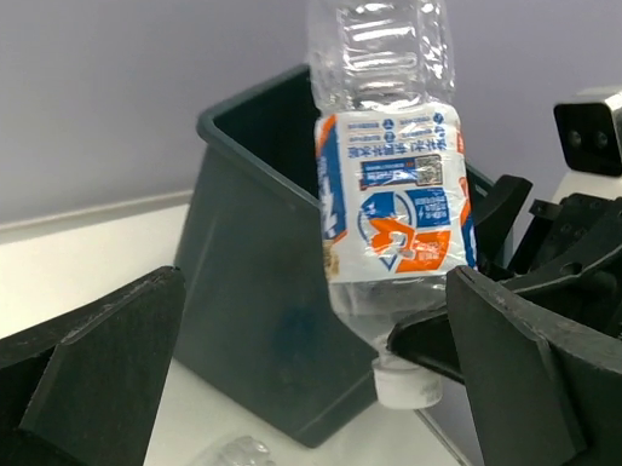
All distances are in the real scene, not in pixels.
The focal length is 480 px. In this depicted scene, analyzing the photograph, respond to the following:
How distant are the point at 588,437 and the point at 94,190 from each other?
761 mm

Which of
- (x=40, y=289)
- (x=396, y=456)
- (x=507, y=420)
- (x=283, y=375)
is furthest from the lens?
(x=396, y=456)

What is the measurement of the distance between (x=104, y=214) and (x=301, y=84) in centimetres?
38.4

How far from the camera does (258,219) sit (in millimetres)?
427

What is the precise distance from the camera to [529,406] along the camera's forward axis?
0.088 metres

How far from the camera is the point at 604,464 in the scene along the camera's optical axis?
0.065m

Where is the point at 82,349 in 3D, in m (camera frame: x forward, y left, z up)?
(0.094, 0.044, -0.022)

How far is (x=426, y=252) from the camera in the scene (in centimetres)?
19.2

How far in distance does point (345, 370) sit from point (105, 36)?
1.517 feet

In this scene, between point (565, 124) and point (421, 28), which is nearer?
point (421, 28)

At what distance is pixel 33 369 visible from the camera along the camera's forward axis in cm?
7.9

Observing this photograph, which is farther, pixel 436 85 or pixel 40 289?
pixel 40 289

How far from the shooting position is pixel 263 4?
0.656 metres

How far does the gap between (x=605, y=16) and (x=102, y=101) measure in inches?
23.91

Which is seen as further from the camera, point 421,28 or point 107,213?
point 107,213

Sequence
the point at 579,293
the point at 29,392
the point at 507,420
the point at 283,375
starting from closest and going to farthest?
the point at 29,392
the point at 507,420
the point at 579,293
the point at 283,375

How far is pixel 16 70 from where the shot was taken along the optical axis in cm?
51.7

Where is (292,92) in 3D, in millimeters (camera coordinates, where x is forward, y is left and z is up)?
(564, 22, 168)

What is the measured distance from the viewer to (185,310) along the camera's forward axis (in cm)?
54.8

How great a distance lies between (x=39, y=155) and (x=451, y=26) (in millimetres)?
563

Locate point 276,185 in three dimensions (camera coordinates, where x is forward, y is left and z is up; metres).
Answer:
(0.389, 0.028, 0.039)

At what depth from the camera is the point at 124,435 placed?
0.366ft

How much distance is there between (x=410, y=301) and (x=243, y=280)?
0.302 m
